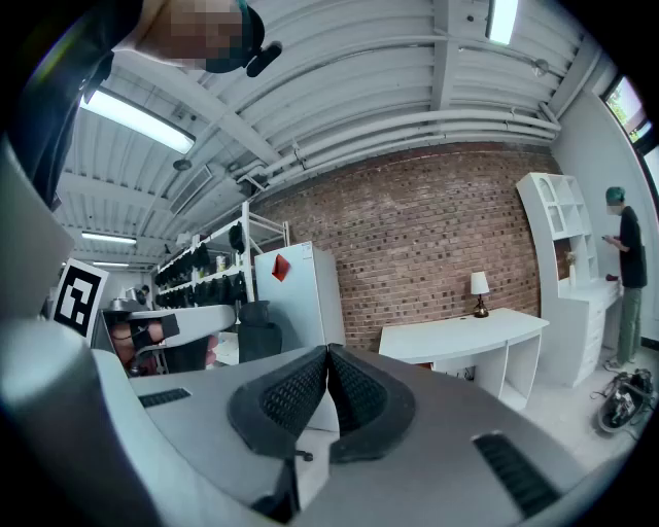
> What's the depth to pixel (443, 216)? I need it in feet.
4.0 ft.
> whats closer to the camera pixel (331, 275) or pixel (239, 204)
Pixel (331, 275).
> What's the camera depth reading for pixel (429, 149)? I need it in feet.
4.1 ft.
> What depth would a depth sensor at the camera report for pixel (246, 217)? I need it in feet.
3.7 ft.
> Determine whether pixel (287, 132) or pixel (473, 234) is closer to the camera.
Pixel (473, 234).
